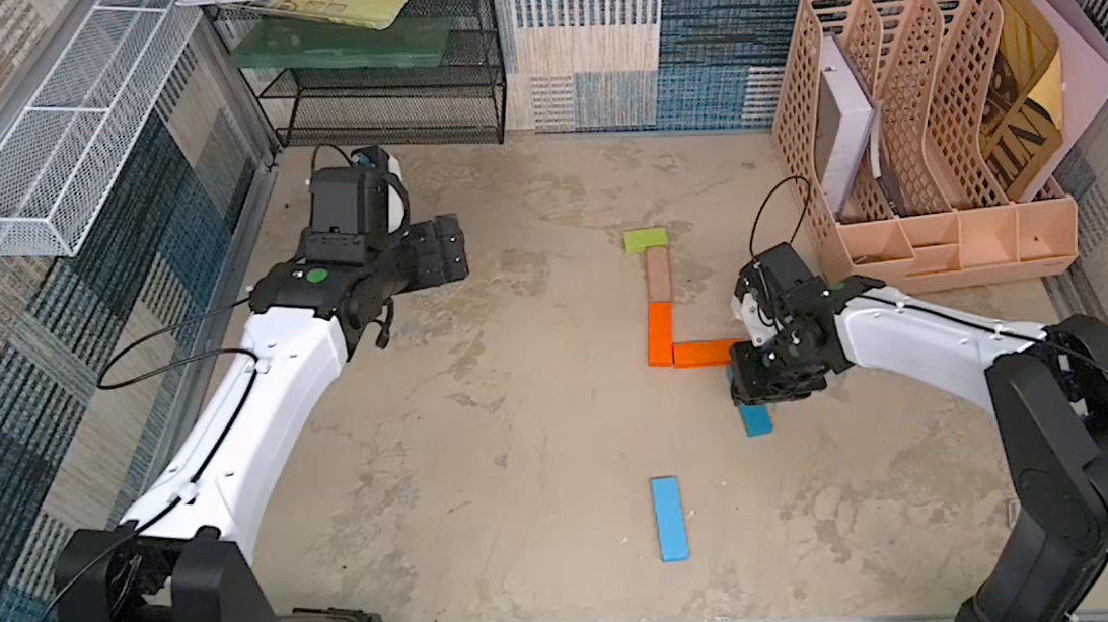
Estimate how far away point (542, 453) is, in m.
0.905
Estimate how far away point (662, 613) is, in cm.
79.9
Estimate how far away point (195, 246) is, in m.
1.066
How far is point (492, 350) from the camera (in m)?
0.995
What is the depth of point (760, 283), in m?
0.800
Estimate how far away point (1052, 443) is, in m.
0.486
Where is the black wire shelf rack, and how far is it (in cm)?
(310, 107), 121.0 cm
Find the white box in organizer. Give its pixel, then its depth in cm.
(843, 111), 96.0 cm
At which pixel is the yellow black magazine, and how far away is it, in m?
(1024, 121), 0.995 m
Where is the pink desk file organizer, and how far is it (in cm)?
(893, 169), 115.0 cm
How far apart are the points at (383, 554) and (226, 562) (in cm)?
47.4
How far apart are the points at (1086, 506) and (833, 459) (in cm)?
44.1
